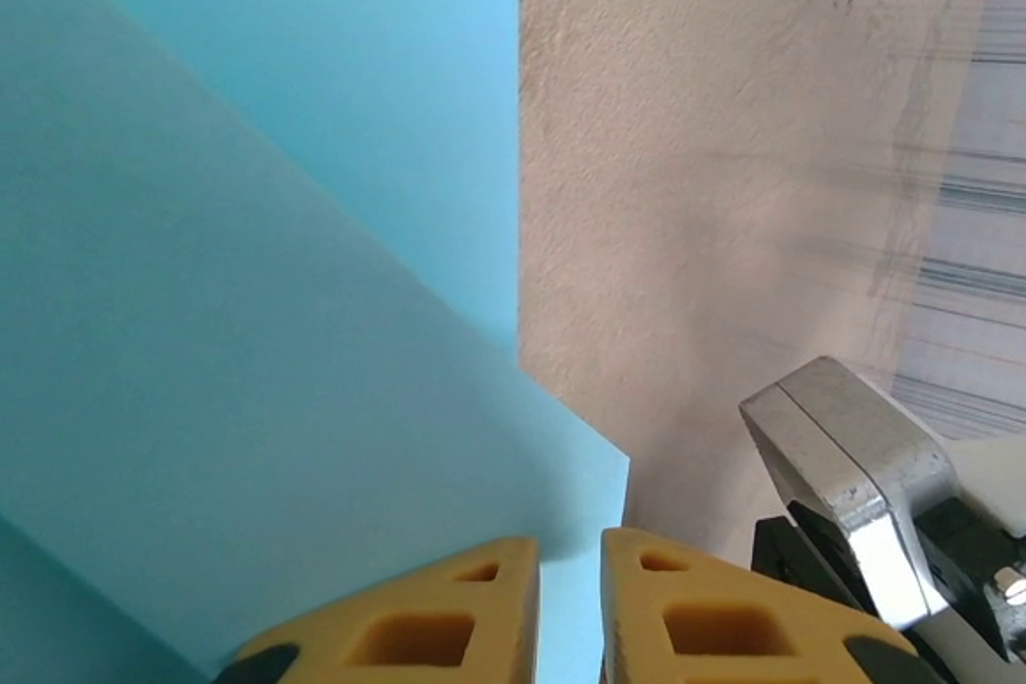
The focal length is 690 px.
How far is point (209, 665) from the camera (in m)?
0.06
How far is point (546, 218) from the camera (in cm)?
10.7
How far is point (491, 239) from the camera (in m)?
0.10
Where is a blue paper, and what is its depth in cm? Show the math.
Position in the image: (253, 426)
Endpoints: (76, 574), (369, 234)
Span in the image = √((369 - 76)² + (574 - 234)²) = 449 px
Physical span ≈ 3.8 cm
Depth = focal length · physical span / span in the image = 690 · 3.8 / 449 = 5.8 cm
